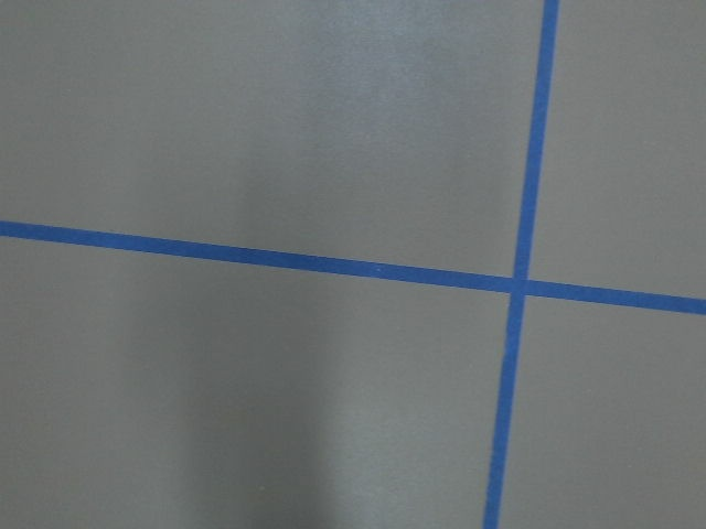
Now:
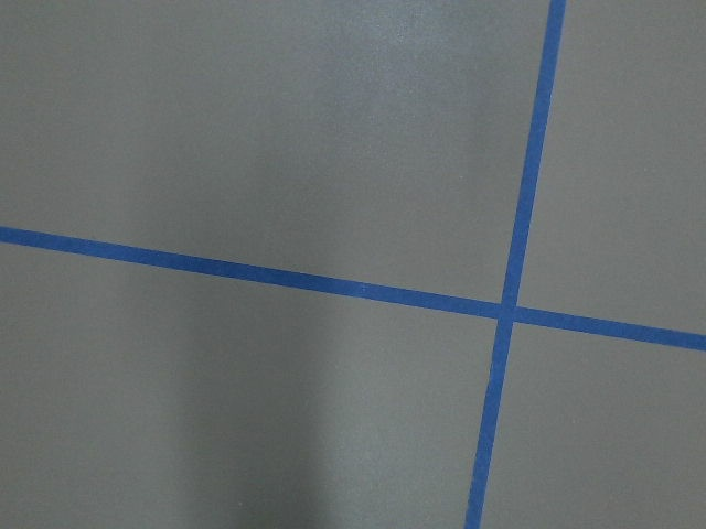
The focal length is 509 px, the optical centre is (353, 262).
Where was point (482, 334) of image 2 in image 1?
[495, 308]
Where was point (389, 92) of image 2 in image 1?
[396, 78]
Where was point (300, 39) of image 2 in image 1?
[309, 32]
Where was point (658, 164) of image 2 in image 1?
[657, 138]
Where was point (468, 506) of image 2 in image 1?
[489, 480]
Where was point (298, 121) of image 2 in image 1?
[309, 110]
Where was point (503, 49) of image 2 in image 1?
[503, 34]
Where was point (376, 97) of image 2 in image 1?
[383, 84]
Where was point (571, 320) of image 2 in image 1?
[582, 292]
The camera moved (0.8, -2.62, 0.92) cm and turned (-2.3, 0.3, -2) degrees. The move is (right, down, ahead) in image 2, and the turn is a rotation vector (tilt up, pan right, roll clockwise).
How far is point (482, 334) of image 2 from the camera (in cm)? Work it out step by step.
Same point in image 1: (495, 308)
Lens distortion: small
Corrected for the turn = (495, 308) rotated by (2.3, -0.3, 2) degrees = (490, 292)
Disparity in y = 292 - 334 = -42 px
Pixels from centre = 292 - 262 = 30 px
Depth = (focal length * move down - pixels from centre * move ahead) / disparity = (509 * (-2.62) - 30 * 0.92) / (-42) = (-1333.58 - 27.6) / (-42) = -1361.18 / (-42) = 32.4 cm
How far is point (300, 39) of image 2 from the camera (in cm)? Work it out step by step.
Same point in image 1: (309, 32)
Lens distortion: small
Corrected for the turn = (309, 32) rotated by (2.3, -0.3, 2) degrees = (314, 5)
Disparity in y = 5 - 39 = -34 px
Pixels from centre = 5 - 262 = -257 px
Depth = (focal length * move down - pixels from centre * move ahead) / disparity = (509 * (-2.62) - (-257) * 0.92) / (-34) = (-1333.58 - (-236.44)) / (-34) = -1097.14 / (-34) = 32.3 cm
